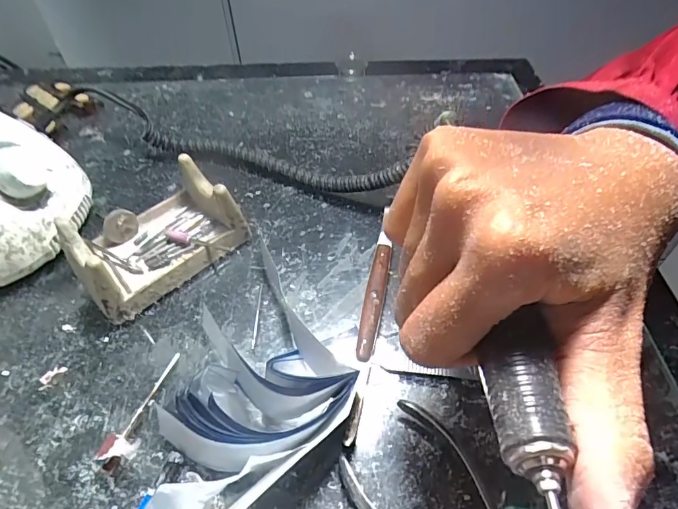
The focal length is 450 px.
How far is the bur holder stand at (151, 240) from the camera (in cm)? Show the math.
Edge pixels: (80, 283), (224, 185)
Physical size ~ 10.9 cm
Size in the image = sqrt((224 - 80)**2 + (283 - 185)**2) = 174 px
Distance from the camera = focal length * physical size / size in the image = 450 * 10.9 / 174 = 28.2 cm
